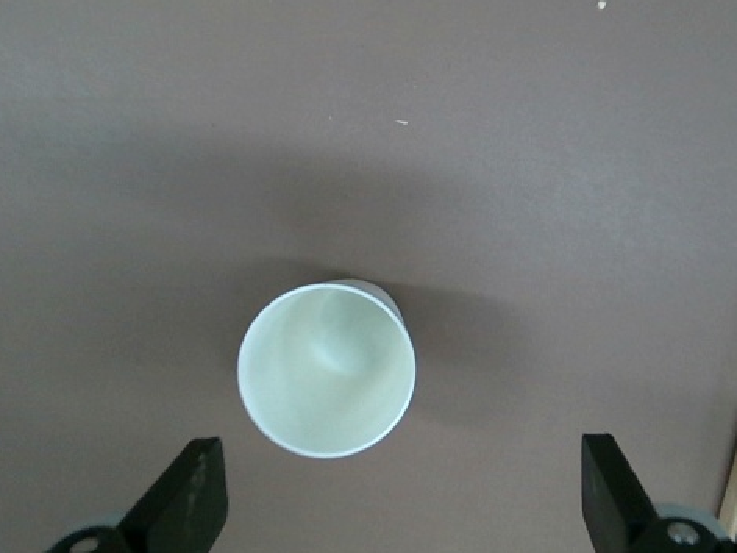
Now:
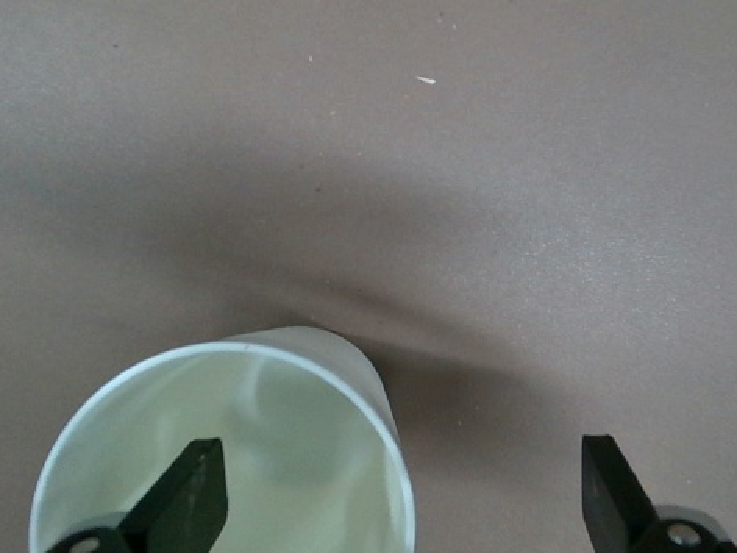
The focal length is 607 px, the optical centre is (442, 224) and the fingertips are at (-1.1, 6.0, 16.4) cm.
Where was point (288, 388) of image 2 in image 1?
[344, 312]
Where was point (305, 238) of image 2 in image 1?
[340, 220]
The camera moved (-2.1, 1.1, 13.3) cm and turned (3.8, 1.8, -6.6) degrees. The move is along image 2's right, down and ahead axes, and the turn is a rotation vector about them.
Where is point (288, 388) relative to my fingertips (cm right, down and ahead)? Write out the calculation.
In image 1: (344, 312)
Lens distortion: small
With the camera's turn undone = (344, 312) rotated by (-3.8, -1.8, 6.6) degrees = (311, 341)
Shift in y = 341 - 388 = -47 px
Pixels from centre = 341 - 224 = 117 px
Depth = (focal length × move down - pixels from centre × move ahead) / shift = (607 × 1.1 - 117 × 13.3) / (-47) = (667.7 - 1556.1) / (-47) = -888.4 / (-47) = 18.9 cm
Right of the camera = (x - centre x) × depth / focal length = (288 - 442) × 18.9 / 607 = -4.8 cm
Down from the camera = (y - centre y) × depth / focal length = (388 - 224) × 18.9 / 607 = 5.1 cm
From the fingertips = (right, down, depth) - fingertips = (-4.8, 5.1, 18.9) - (-1.1, 6.0, 16.4) = (-3.7, -0.9, 2.5) cm
Is that point where the fingertips would close? no
